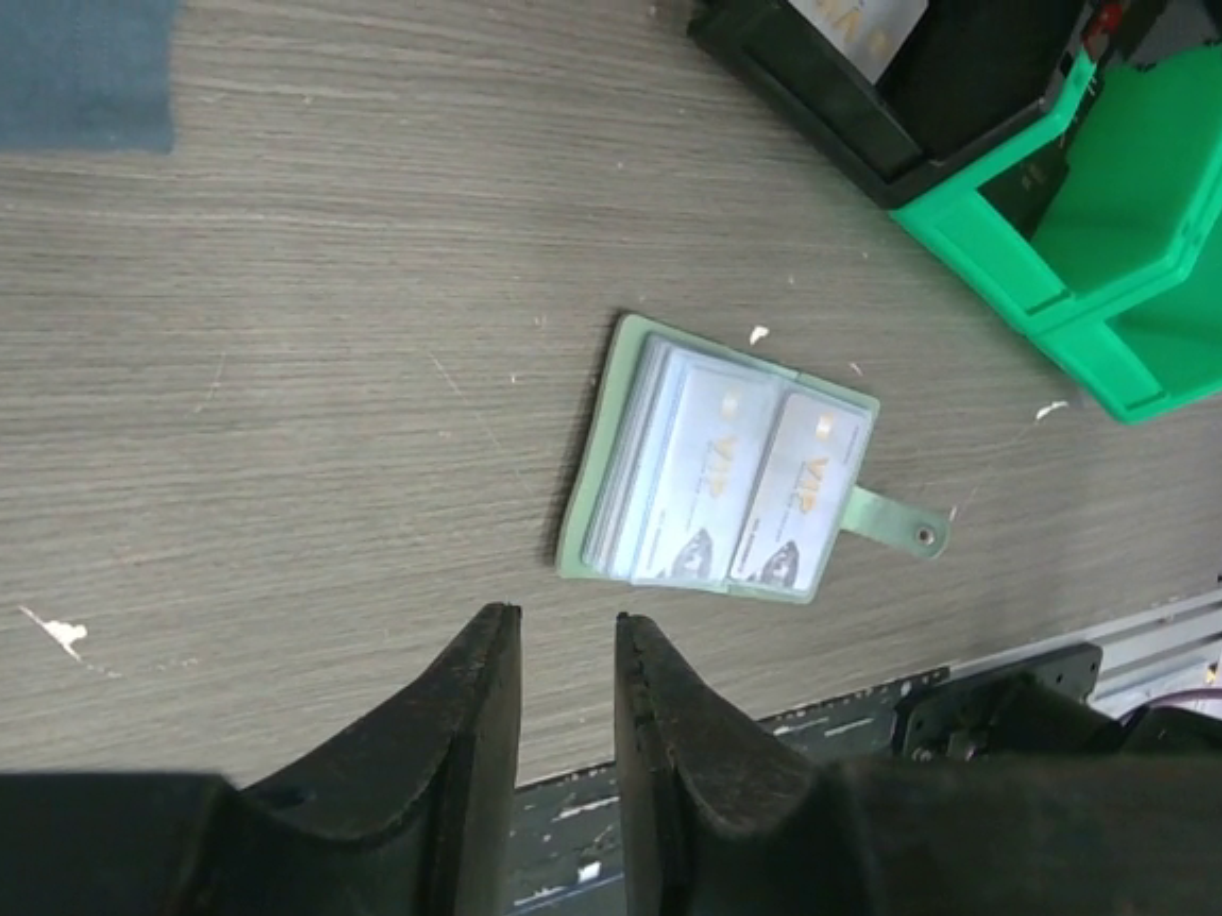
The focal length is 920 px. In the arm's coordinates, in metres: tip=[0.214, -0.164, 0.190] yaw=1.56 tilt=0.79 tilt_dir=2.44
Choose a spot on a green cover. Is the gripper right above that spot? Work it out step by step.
Green cover: pixel (880, 519)
Going straight down, the gripper lands at: (267, 437)
Offset right in the picture ≈ 0.283 m
Offset up in the picture ≈ -0.070 m
Picture right, in the arm's axes = (cos(yaw), sin(yaw)) = (cos(1.56), sin(1.56)) = (0.011, 1.000)
Picture up, in the arm's axes = (-sin(yaw), cos(yaw)) = (-1.000, 0.011)
Move = offset right × picture right + offset up × picture up = 0.283 × (0.011, 1.000) + (-0.070) × (-1.000, 0.011) = (0.073, 0.282) m
New position = tip + move = (0.214, -0.164) + (0.073, 0.282) = (0.287, 0.118) m
Length of the move = √(0.073² + 0.282²) = 0.291 m
Lined up (within 0.02 m)? 0.291 ≥ 0.02, so no
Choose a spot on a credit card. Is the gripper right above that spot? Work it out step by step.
Credit card: pixel (812, 458)
Going straight down, the gripper lands at: (267, 437)
Offset right in the picture ≈ 0.233 m
Offset up in the picture ≈ -0.033 m
Picture right, in the arm's axes = (cos(yaw), sin(yaw)) = (cos(1.56), sin(1.56)) = (0.011, 1.000)
Picture up, in the arm's axes = (-sin(yaw), cos(yaw)) = (-1.000, 0.011)
Move = offset right × picture right + offset up × picture up = 0.233 × (0.011, 1.000) + (-0.033) × (-1.000, 0.011) = (0.036, 0.233) m
New position = tip + move = (0.214, -0.164) + (0.036, 0.233) = (0.250, 0.069) m
Length of the move = √(0.036² + 0.233²) = 0.236 m
Lined up (within 0.02 m)? 0.236 ≥ 0.02, so no
